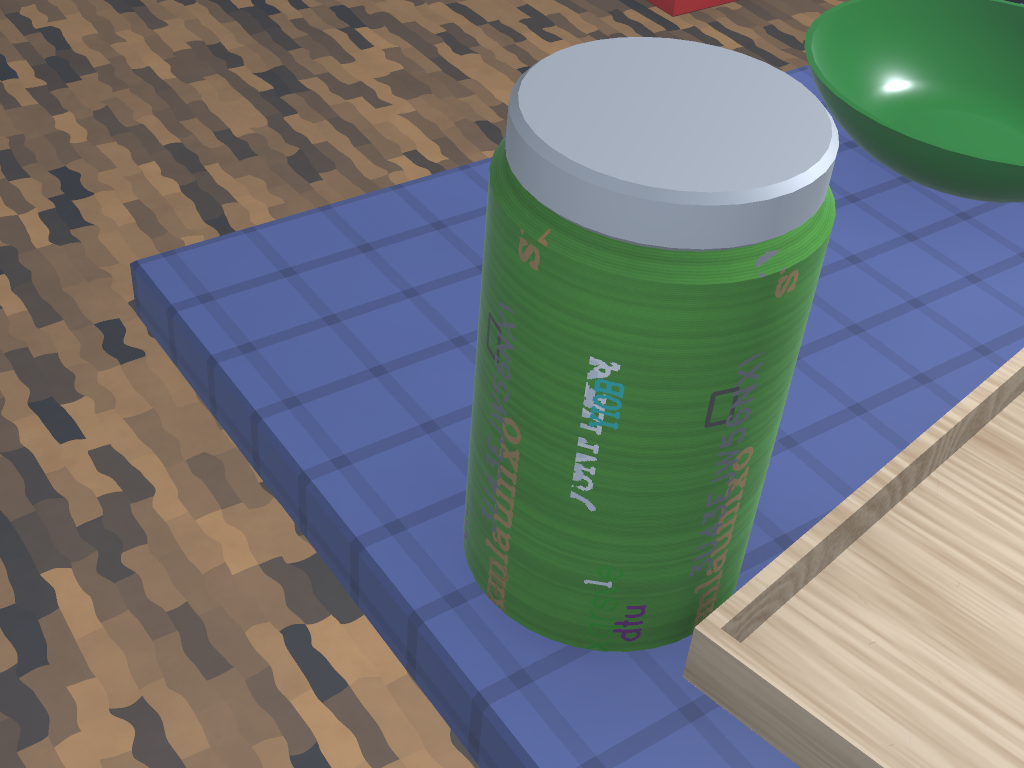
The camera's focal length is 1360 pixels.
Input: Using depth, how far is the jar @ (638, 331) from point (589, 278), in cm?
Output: 1.7
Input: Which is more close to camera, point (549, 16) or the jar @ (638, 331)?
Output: jar @ (638, 331)
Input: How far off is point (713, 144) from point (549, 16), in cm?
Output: 212.4
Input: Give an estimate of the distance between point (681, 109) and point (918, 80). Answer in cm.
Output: 37.6
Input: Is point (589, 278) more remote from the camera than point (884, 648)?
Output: nope
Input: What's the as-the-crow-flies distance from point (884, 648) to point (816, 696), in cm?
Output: 2.9
